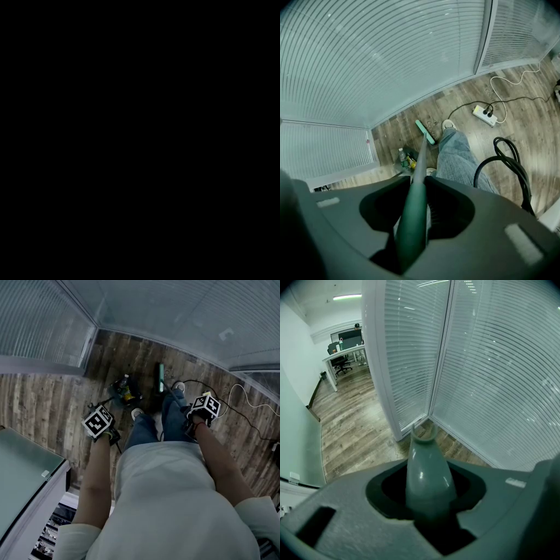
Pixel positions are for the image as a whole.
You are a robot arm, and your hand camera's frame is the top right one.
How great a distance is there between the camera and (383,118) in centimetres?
86.8

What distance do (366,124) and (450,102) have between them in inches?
37.16

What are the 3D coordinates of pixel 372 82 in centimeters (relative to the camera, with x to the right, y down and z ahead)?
(-29.5, -35.5, 40.4)

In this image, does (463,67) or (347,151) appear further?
(347,151)

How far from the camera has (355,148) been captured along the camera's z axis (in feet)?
2.409

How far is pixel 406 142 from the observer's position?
2.695 ft

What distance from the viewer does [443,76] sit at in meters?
0.567

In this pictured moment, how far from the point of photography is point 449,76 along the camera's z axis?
0.573m

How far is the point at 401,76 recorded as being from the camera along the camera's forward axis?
45.4 cm

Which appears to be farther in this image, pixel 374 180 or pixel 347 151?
pixel 374 180

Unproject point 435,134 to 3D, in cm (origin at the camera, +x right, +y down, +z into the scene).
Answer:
(13.9, -5.1, 72.8)

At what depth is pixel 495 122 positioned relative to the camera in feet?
1.829

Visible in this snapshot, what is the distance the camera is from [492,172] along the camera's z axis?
0.561m

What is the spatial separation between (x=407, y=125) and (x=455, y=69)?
66.3cm

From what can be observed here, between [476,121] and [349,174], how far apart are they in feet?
3.908

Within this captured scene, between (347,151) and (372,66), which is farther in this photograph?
(347,151)

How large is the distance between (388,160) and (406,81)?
2.656 feet

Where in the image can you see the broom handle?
[419, 175]
